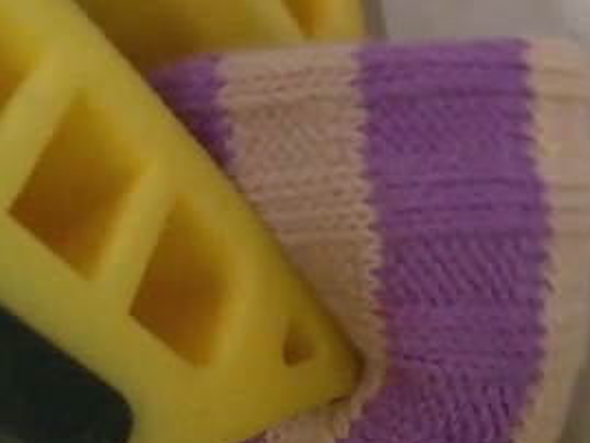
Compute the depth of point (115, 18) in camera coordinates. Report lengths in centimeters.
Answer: 8.0 cm
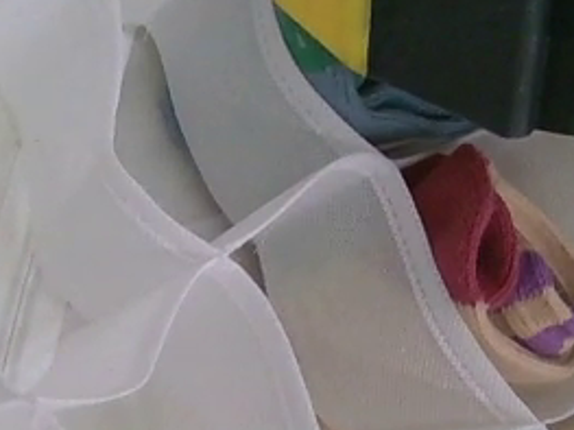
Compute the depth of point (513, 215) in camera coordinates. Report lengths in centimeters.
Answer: 25.2 cm
